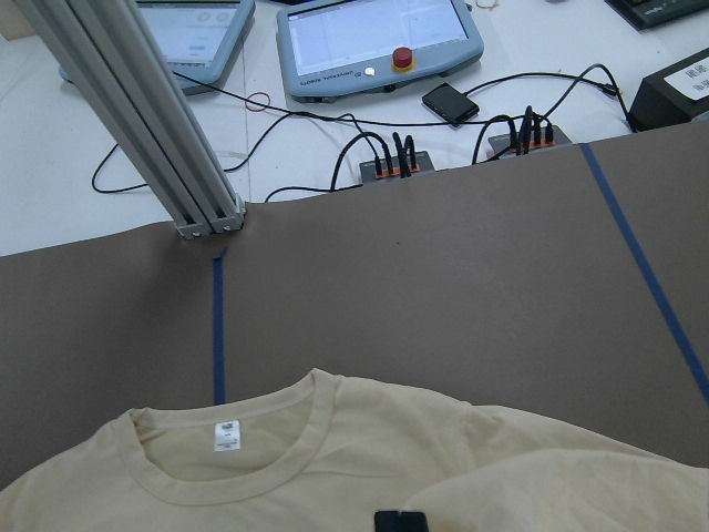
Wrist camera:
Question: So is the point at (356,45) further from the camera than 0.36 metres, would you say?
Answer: Yes

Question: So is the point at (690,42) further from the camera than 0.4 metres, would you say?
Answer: Yes

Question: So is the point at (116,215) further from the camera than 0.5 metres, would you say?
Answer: Yes

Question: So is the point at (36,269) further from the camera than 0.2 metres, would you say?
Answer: Yes

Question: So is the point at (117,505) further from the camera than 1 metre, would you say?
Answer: No

